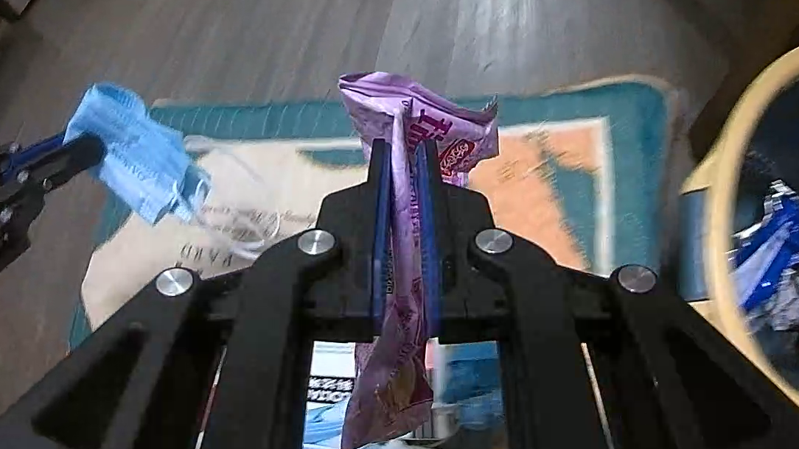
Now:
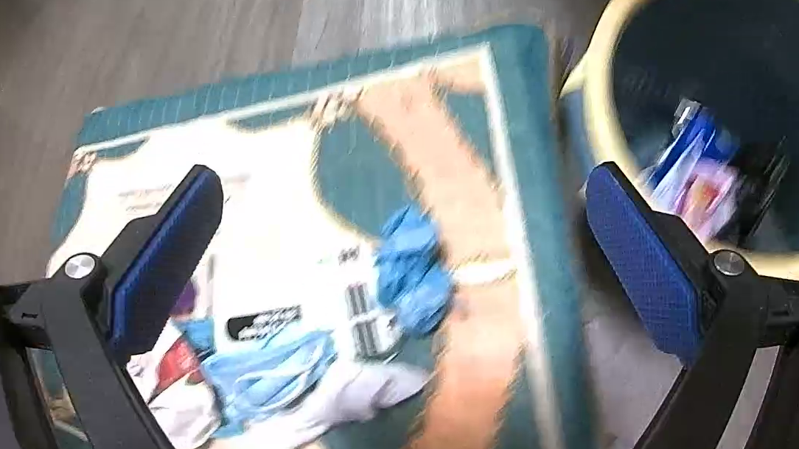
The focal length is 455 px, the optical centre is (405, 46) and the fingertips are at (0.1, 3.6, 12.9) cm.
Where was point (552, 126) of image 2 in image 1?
[662, 221]
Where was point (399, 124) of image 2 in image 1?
[495, 192]
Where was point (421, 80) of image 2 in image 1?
[528, 144]
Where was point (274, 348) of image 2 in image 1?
[324, 423]
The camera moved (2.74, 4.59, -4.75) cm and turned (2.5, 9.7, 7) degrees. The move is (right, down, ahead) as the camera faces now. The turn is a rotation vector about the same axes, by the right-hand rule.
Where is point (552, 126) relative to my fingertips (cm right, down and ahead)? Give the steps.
Same point in image 1: (662, 221)
Lens distortion: too large to triangulate
Depth by eye ~ 30.2 cm
Right of the camera ~ 10.3 cm
Down from the camera ~ 5.6 cm
Offset = (right, down, depth) - fingertips = (10.3, 5.6, 30.2) - (0.1, 3.6, 12.9) = (10.2, 2.0, 17.3) cm
Would closing now pinch that exact spot? no
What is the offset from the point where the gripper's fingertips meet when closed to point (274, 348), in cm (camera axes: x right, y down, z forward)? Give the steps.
Same point in image 1: (324, 423)
Lens distortion: too large to triangulate
Depth by eye ~ 22.0 cm
Right of the camera ~ -7.8 cm
Down from the camera ~ 18.1 cm
Offset = (right, down, depth) - fingertips = (-7.8, 18.1, 22.0) - (0.1, 3.6, 12.9) = (-7.9, 14.5, 9.1) cm
Would closing now pinch that exact spot? no
